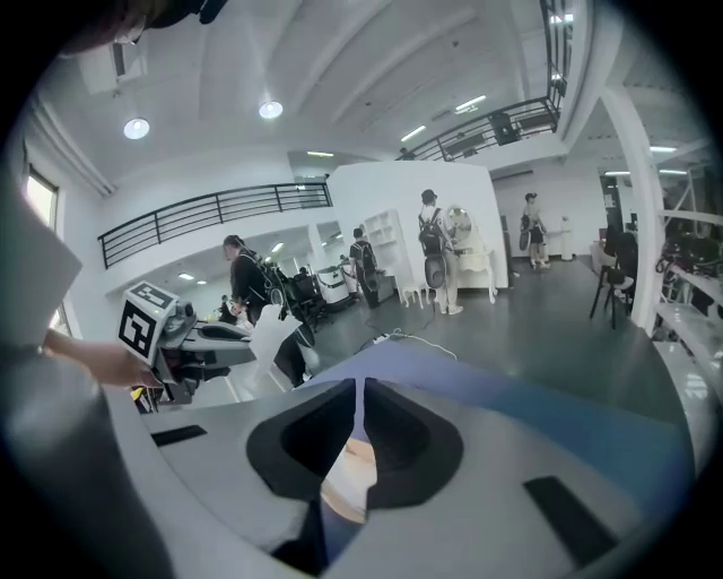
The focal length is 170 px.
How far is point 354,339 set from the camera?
2.57 meters

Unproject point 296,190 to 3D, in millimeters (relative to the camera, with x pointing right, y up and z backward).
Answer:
(-1847, 2912, -4228)

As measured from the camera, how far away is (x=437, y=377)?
526 mm

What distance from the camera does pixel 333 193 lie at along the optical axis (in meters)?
4.37

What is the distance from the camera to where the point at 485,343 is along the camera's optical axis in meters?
1.59

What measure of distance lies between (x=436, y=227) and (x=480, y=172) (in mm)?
1392

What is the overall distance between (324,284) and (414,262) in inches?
82.19

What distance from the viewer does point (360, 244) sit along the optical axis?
10.328ft

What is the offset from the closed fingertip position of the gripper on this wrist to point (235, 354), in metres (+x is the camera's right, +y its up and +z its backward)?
(-0.154, -0.025, -0.075)

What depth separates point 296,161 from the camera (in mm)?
4753

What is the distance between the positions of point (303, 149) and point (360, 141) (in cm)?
243.0

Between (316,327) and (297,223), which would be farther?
(297,223)

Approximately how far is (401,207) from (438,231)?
1512 mm

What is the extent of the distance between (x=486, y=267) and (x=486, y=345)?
125.7 cm

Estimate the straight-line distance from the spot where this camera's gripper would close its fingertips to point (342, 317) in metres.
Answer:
3.59

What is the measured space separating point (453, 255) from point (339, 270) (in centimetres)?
275.2

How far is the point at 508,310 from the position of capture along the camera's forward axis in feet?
6.37

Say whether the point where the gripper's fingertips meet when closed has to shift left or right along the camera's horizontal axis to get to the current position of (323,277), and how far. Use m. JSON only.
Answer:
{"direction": "left", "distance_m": 0.892}

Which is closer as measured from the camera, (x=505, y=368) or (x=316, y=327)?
(x=505, y=368)

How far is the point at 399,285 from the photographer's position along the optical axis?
342.2 cm

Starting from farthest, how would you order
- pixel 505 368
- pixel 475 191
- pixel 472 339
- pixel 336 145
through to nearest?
pixel 336 145, pixel 475 191, pixel 472 339, pixel 505 368

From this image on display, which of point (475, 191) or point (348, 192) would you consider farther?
point (348, 192)

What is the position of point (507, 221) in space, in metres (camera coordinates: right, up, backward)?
(3.846, 1.909, -3.487)

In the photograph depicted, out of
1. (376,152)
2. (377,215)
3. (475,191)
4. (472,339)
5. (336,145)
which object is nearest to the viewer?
(472,339)

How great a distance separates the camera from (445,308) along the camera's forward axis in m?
2.49

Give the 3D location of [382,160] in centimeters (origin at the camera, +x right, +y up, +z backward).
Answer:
(84.2, 547.9, -593.5)

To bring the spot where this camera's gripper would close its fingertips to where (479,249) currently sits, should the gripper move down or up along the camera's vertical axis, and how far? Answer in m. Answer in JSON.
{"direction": "up", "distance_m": 0.800}
